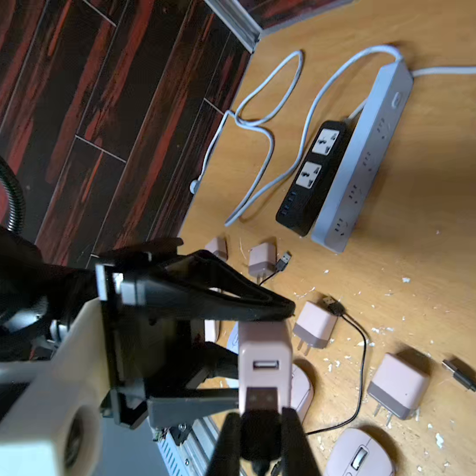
Relative to the camera, the grey power strip located at x=338, y=217 sits at a depth of 36.6 cm.
Measured across, the grey power strip located at x=338, y=217 comes to 4.9 cm.
